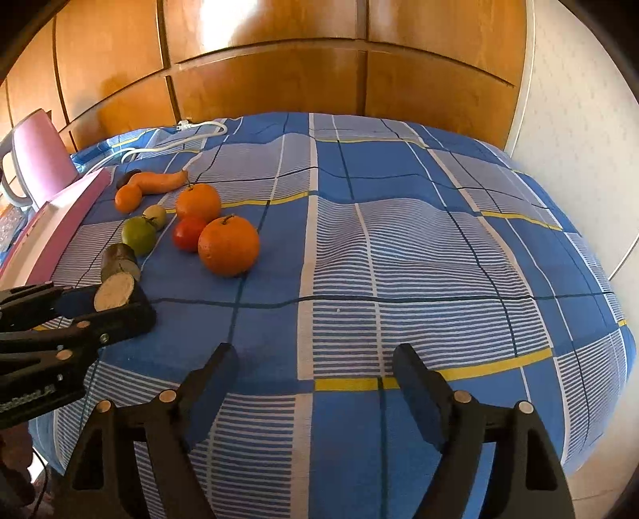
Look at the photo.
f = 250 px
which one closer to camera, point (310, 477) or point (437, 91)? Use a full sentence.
Of point (310, 477) and point (437, 91), the lower depth value goes to point (310, 477).
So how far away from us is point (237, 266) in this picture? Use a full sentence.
Measured from the camera, point (237, 266) is 140 mm away.
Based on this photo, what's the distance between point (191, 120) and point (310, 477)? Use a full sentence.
Point (310, 477) lies at a distance from point (191, 120) of about 598 mm.
